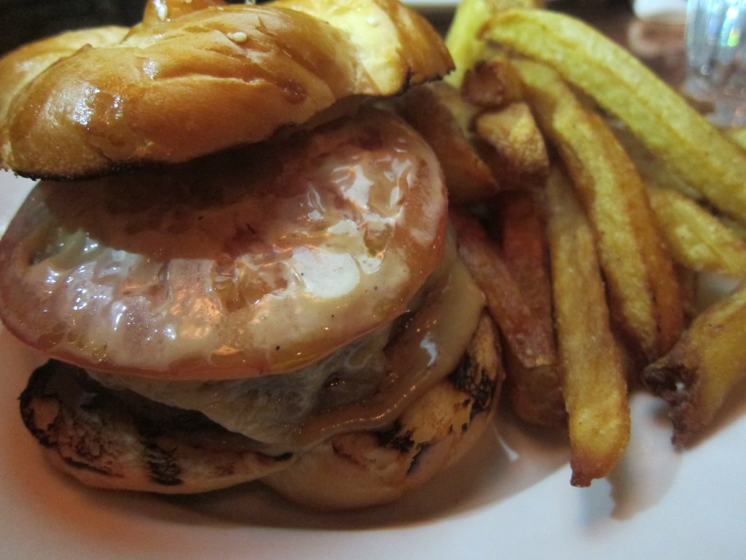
* **point (114,274) ↔ the bottom bun seen at (229,459) distance:** 5 cm
* **the melted cheese seen at (339,375) to the french fry seen at (585,340) dist:** 6 cm
* **viewer distance to the melted cheese seen at (339,375):** 19 cm
* **sensor-to-bottom bun seen at (229,459) distance:** 19 cm
* **which nearer point (244,313) or the french fry seen at (585,340):** Point (244,313)
* **point (723,430) depth value:** 19 cm
* **camera-to-point (179,297) distance:** 17 cm
